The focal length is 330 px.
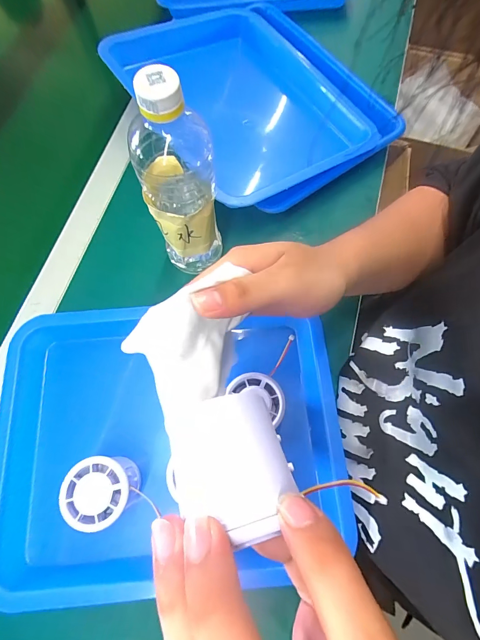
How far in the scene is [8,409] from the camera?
1.080 feet

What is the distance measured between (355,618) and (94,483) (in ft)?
0.82

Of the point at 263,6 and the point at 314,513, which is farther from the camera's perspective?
the point at 263,6

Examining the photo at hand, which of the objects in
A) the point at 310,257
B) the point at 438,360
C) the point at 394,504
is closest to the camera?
the point at 310,257

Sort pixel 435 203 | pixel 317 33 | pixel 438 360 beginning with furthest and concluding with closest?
pixel 317 33, pixel 435 203, pixel 438 360

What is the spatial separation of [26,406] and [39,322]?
8.8cm

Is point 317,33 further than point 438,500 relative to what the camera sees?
Yes

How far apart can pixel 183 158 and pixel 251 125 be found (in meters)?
0.20

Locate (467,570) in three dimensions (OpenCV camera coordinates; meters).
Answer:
(0.141, 0.155, 0.203)

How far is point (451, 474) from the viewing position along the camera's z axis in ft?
0.77

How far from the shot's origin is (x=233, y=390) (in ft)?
1.01

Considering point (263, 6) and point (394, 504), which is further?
point (263, 6)

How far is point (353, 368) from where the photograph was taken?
0.35 metres

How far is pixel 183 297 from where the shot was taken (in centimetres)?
20.0

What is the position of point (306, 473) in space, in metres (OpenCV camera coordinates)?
(0.069, 0.160, 0.340)

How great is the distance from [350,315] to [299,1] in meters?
0.51

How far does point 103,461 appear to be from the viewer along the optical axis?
0.29 m

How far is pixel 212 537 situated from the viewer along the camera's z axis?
0.11m

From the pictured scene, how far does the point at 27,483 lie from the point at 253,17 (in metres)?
0.67

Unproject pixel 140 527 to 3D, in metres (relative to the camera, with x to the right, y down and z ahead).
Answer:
(-0.094, 0.196, 0.310)

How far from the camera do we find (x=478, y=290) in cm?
23.6

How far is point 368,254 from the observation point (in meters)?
0.28

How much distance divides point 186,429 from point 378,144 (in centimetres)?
44.8
